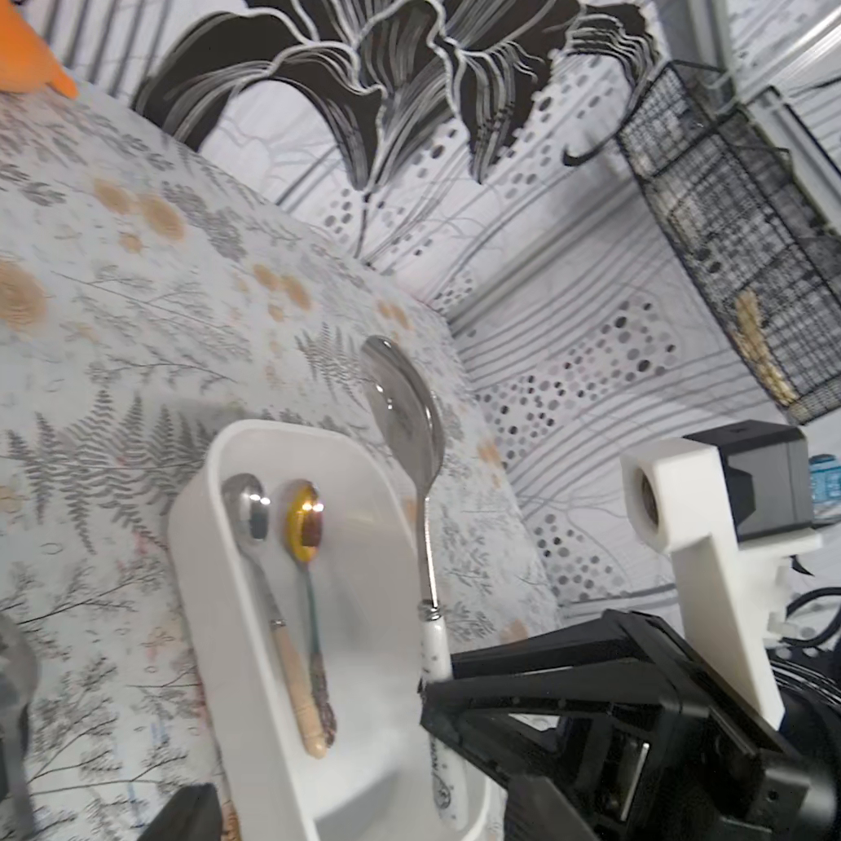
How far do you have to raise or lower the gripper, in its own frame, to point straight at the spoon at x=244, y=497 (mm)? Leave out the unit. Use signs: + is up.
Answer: -70
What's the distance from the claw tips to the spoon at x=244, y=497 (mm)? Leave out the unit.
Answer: 262
